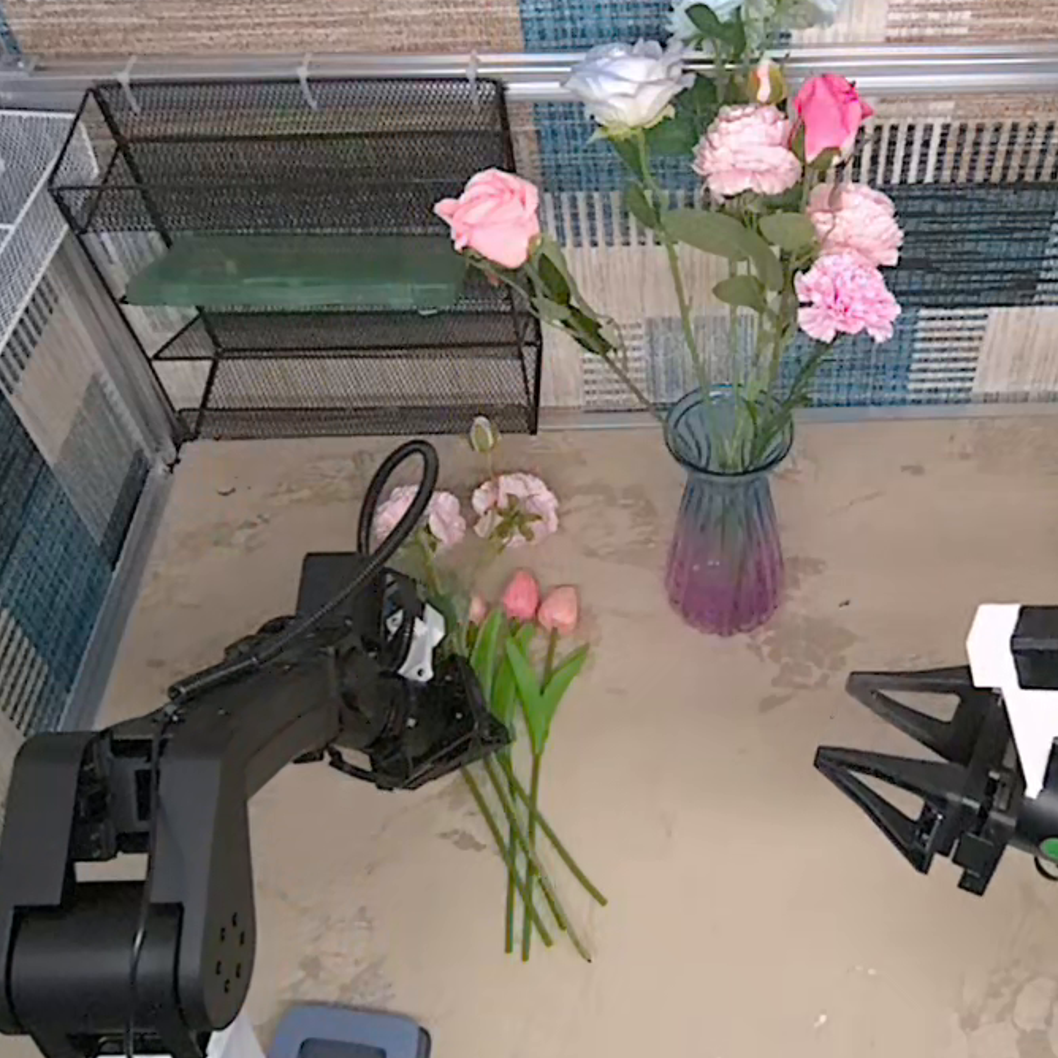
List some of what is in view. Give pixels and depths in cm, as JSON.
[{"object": "purple glass vase", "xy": [727, 442], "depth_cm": 95.5}, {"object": "black wire shelf rack", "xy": [289, 246], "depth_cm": 108.9}, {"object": "pink rose bouquet", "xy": [738, 251], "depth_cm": 87.2}, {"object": "green mat on shelf", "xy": [219, 270], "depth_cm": 99.5}]
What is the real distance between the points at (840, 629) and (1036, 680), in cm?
51.6
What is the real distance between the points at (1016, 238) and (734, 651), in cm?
47.0
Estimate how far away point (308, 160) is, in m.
1.04
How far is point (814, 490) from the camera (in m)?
1.18
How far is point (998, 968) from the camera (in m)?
0.88
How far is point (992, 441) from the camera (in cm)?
121.6
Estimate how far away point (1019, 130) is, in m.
1.03
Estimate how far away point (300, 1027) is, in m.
0.84
